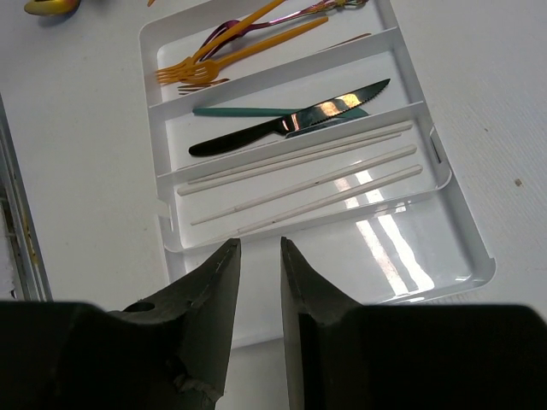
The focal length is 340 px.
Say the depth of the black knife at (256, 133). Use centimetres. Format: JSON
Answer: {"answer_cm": 35.0}
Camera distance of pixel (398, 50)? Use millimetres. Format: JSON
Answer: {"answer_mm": 329}
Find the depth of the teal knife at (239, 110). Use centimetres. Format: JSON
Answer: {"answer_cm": 35.8}
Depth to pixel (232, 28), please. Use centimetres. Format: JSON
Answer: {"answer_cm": 35.0}
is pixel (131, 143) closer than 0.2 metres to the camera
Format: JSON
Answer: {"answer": false}
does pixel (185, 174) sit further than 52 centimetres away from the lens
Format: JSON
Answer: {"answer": false}
